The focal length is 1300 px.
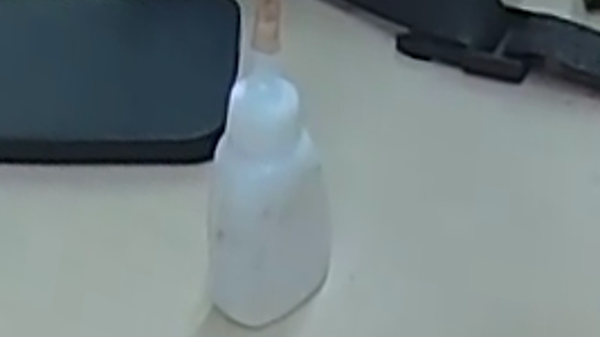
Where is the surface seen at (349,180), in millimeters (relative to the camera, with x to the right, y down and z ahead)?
(14, 4, 368)

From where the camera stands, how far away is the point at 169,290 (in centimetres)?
33.9

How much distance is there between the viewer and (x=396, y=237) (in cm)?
35.2

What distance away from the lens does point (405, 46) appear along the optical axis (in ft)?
1.369

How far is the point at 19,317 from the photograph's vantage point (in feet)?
1.104

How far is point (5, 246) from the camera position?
36.0 cm

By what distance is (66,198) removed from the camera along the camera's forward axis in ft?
1.222

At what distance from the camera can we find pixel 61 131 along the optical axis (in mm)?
377

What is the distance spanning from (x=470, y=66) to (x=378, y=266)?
0.089 metres

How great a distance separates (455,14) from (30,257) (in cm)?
15.2

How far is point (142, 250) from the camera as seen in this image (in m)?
0.354

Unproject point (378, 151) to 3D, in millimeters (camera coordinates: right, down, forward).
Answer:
(23, -5, 381)

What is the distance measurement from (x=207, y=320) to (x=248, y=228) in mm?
34

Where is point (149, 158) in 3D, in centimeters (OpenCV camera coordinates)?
(-4.4, -0.3, 37.5)

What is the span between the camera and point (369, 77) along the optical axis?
0.416 m
